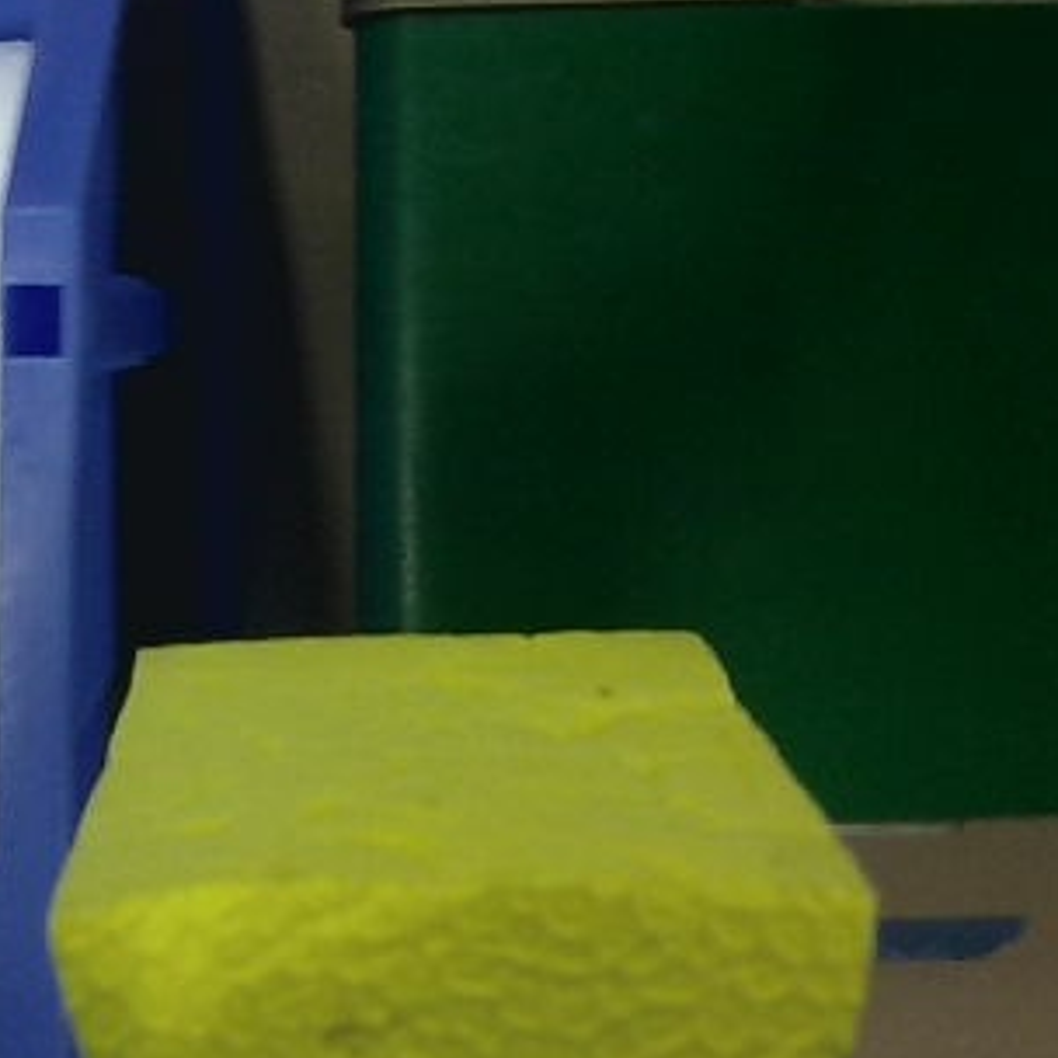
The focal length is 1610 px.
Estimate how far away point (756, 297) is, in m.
0.291
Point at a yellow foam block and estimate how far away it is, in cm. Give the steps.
Pixel: (461, 941)
Edge pixels: (60, 962), (868, 962)
Span in the image = 868 - 60 = 808 px
Physical span ≈ 5.7 cm
Distance from the camera = focal length * physical span / span in the image = 1610 * 5.7 / 808 = 11.4 cm
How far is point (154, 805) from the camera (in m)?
0.128
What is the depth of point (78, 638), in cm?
24.0
